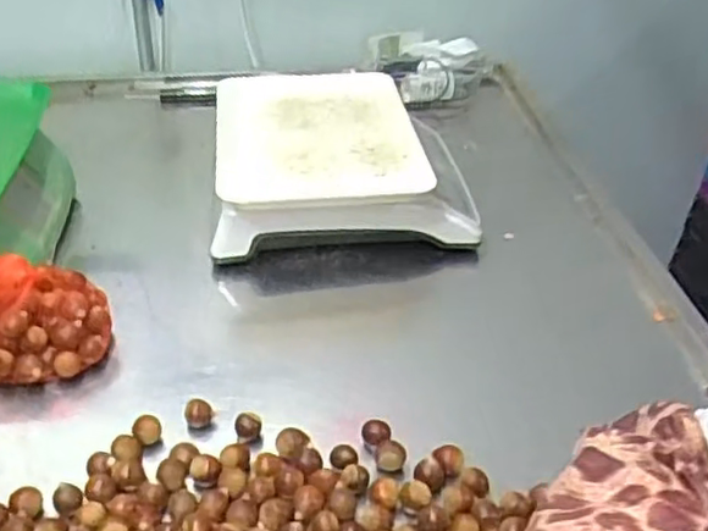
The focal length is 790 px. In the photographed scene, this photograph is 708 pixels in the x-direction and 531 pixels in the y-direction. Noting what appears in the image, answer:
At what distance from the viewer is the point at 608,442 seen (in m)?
0.398

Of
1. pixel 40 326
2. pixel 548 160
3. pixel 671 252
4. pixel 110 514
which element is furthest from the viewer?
pixel 671 252

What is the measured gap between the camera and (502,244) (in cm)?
84.6

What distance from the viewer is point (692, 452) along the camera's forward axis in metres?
0.376

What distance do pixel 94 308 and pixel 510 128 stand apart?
2.169ft

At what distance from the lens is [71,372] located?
0.651 meters

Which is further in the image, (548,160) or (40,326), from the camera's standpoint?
(548,160)

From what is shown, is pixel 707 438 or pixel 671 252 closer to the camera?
pixel 707 438

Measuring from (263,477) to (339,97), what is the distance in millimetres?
504

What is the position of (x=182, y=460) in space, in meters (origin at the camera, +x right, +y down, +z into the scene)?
(-0.129, 0.147, 0.582)

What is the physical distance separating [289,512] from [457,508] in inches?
4.58

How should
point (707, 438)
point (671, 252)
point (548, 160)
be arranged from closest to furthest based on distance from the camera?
1. point (707, 438)
2. point (548, 160)
3. point (671, 252)

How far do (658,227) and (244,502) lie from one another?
0.991 meters

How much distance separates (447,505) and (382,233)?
327 millimetres

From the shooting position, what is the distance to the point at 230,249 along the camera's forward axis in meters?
0.782

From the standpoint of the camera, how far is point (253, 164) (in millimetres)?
759

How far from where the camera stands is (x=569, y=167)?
45.47 inches

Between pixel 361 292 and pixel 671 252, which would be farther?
pixel 671 252

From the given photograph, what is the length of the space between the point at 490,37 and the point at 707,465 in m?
0.902

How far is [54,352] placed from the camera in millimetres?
658

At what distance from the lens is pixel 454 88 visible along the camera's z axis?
108.6 cm

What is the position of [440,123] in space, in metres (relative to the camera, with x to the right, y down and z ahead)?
(0.115, -0.191, 1.074)

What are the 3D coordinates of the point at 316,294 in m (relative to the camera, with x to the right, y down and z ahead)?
(-0.040, 0.031, 0.831)
